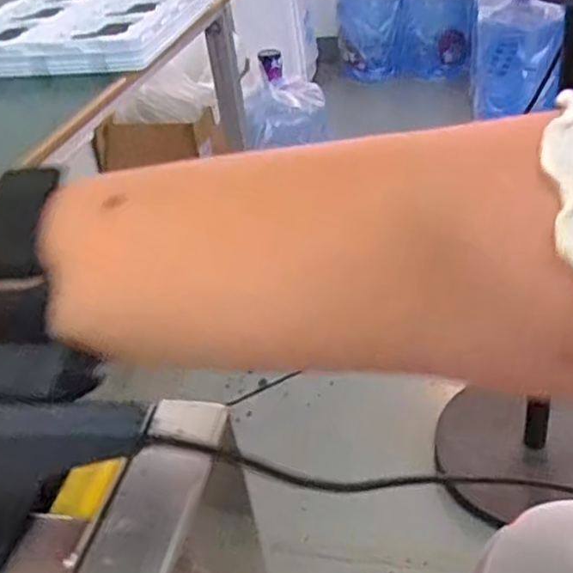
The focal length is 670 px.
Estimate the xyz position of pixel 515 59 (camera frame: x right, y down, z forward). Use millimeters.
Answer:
(727, -723, 2060)

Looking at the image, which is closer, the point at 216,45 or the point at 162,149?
the point at 216,45

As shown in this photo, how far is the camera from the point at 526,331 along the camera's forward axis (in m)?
0.195

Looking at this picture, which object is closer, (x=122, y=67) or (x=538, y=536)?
(x=538, y=536)

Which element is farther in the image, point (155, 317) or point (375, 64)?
point (375, 64)

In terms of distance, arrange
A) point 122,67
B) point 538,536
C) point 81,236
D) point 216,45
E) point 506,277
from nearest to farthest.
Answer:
point 506,277
point 81,236
point 538,536
point 122,67
point 216,45

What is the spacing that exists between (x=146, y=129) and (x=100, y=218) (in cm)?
154.4

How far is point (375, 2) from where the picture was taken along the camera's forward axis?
2386 mm

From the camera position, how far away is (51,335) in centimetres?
22.9

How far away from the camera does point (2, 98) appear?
86.5cm

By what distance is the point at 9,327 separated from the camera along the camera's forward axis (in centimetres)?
22.6

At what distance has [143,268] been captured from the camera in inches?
8.56

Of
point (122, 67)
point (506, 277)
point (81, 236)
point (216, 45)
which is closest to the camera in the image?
point (506, 277)

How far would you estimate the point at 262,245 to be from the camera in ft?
0.696

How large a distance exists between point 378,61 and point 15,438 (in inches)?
102.23

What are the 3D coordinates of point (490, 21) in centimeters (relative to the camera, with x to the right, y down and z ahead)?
(70.8, -92.1, 225.0)

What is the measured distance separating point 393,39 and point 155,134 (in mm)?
1247

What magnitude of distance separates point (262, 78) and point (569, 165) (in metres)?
1.511

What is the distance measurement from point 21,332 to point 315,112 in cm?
145.8

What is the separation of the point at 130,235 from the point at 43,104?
2.425 ft

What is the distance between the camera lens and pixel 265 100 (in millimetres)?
1529

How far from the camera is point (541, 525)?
466 mm

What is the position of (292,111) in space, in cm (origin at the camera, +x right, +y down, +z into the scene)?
(1.5, -41.4, 156.8)
